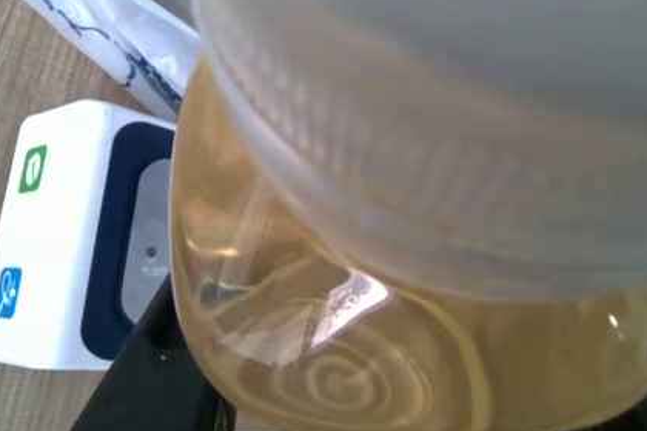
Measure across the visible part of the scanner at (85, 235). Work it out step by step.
Physical span ≈ 9.4 cm
Edge pixels: (57, 369), (113, 104)
Span in the image = √((113 - 57)² + (369 - 104)²) = 271 px
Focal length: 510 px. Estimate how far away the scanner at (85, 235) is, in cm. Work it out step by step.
Depth = focal length · physical span / span in the image = 510 · 9.4 / 271 = 17.7 cm
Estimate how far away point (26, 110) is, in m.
0.213
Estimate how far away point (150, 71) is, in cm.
21.7
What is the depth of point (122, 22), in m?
0.193
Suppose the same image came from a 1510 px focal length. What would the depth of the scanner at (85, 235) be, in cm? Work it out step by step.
Depth = focal length · physical span / span in the image = 1510 · 9.4 / 271 = 52.4 cm
